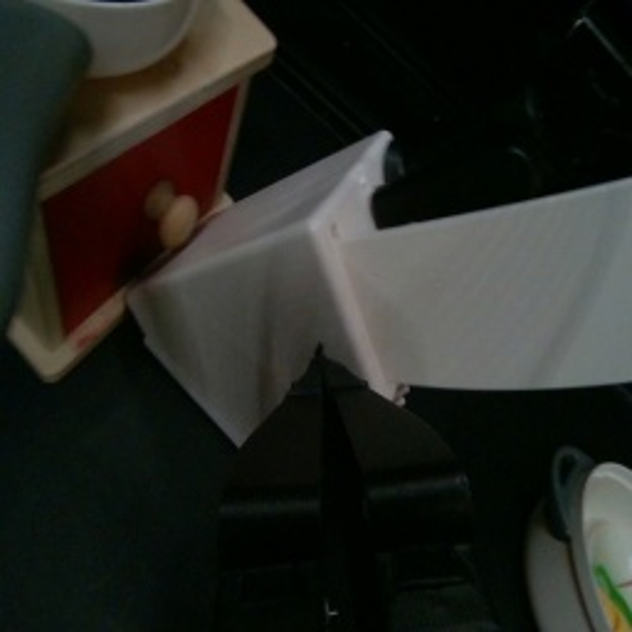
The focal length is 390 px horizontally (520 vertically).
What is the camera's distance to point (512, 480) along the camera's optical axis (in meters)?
0.30

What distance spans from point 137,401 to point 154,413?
0.01 metres

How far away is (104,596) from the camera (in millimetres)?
177

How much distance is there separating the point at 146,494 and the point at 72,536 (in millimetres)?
34

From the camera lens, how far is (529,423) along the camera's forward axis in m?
0.34

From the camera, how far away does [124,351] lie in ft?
0.72

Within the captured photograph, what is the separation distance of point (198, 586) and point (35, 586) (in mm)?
70

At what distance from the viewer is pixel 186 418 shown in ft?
0.73

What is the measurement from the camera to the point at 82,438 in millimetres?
197

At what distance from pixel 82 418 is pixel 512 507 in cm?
29.4

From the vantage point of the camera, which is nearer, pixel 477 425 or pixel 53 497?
pixel 53 497

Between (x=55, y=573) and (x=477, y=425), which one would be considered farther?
(x=477, y=425)

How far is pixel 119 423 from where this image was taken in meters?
0.21

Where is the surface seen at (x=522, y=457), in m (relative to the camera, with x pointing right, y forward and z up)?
(0.168, 0.315, -0.086)

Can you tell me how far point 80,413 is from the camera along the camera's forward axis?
0.20m

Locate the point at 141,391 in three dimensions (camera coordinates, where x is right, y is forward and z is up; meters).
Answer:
(-0.099, 0.217, -0.030)

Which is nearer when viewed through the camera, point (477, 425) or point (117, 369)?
point (117, 369)

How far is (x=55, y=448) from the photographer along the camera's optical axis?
191 millimetres

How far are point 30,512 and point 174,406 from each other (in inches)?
2.88

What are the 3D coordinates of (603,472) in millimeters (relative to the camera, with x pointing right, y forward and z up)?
(198, 265, -80)
